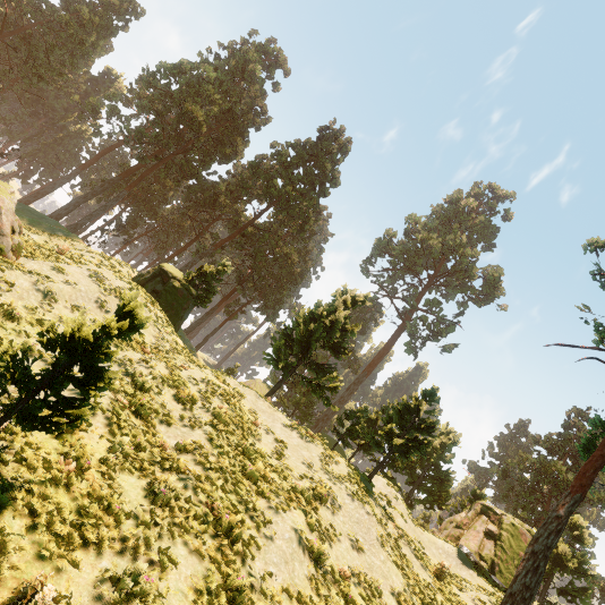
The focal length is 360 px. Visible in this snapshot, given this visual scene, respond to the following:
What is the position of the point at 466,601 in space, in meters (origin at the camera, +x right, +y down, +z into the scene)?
(7.07, 12.85, 16.46)

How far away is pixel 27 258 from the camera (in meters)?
15.5

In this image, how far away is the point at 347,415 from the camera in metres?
23.2

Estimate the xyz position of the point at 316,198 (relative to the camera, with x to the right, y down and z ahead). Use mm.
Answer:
(1623, -12230, 41697)

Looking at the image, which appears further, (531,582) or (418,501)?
(418,501)

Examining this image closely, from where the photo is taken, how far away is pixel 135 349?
580 inches

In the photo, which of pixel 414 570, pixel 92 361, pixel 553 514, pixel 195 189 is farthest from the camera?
pixel 195 189

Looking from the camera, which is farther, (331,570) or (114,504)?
(331,570)

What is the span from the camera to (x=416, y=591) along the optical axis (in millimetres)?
13348

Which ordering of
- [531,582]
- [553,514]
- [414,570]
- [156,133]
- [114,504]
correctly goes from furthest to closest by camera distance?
[156,133] → [414,570] → [553,514] → [531,582] → [114,504]

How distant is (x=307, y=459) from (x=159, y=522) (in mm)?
9370

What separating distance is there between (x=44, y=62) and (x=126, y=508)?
63.0m

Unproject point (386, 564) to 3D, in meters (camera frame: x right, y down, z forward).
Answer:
(2.91, 9.01, 13.06)

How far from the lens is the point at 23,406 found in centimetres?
581

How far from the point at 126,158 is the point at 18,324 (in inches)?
2862

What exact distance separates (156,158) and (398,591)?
141ft

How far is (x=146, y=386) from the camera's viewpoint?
12.2 m

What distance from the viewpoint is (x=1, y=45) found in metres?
51.9

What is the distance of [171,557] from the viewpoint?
7.06 m

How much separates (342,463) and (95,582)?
1316 centimetres

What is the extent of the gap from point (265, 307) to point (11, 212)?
128 ft

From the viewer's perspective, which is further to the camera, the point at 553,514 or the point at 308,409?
the point at 308,409

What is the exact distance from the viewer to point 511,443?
6875cm
